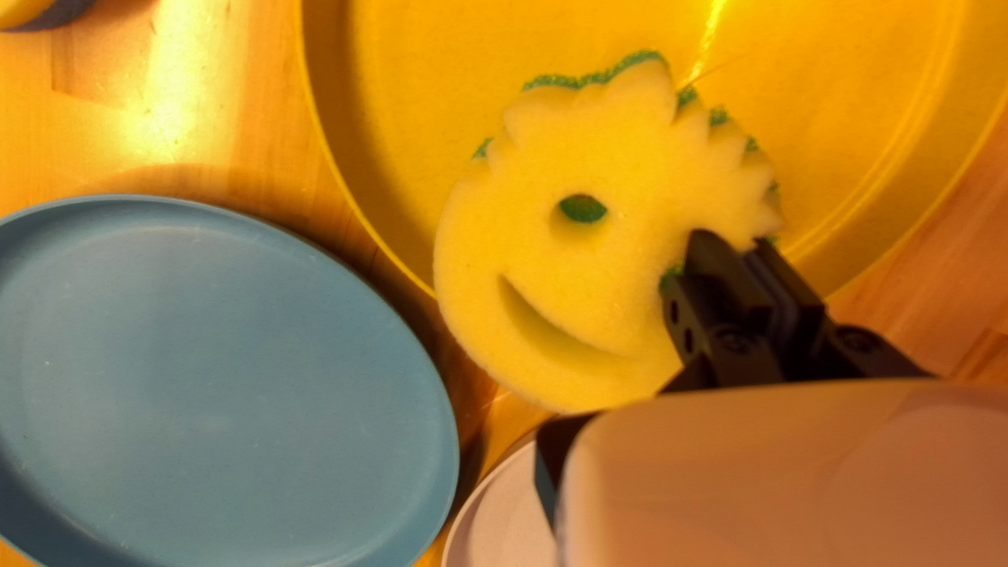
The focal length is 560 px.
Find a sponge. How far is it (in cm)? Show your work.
Location: (598, 251)
Endpoints: (494, 378), (687, 104)
Apparent span = √((687 - 494)² + (378 - 104)²) = 335 px
Actual span ≈ 9.1 cm
Depth = focal length · actual span / apparent span = 560 · 9.1 / 335 = 15.2 cm
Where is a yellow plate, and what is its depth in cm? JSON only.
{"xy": [840, 94], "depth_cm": 21.7}
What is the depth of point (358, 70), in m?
0.21
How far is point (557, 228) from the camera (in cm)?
14.9
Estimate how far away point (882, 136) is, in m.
0.22
